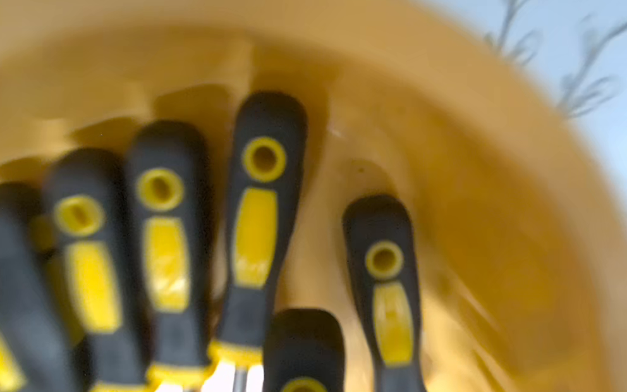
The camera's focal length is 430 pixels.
- range to the surface at column 102, row 189: 9 cm
- depth at the surface at column 438, row 216: 11 cm
- depth of the surface at column 317, row 127: 10 cm
- distance between the surface at column 484, row 376 and the surface at column 317, row 127: 8 cm
